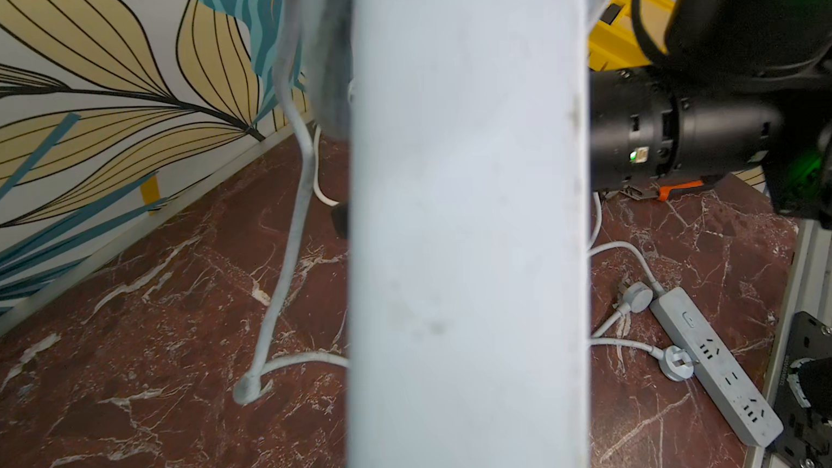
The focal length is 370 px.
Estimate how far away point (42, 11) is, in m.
0.302
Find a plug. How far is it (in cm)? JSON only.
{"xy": [675, 364], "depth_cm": 45.0}
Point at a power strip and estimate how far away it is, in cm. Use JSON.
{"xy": [755, 423], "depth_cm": 42.0}
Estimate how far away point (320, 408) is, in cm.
38.9
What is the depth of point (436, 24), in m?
0.050
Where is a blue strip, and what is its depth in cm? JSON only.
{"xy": [71, 117], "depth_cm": 35.7}
